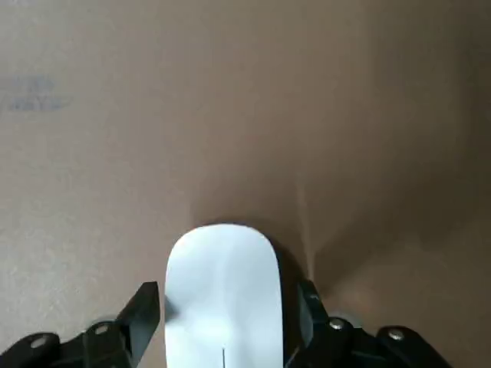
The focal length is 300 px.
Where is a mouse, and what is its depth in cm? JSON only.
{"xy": [224, 314], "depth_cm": 14.1}
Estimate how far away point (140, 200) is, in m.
0.159
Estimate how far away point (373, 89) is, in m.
0.156
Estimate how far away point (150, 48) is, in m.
0.156
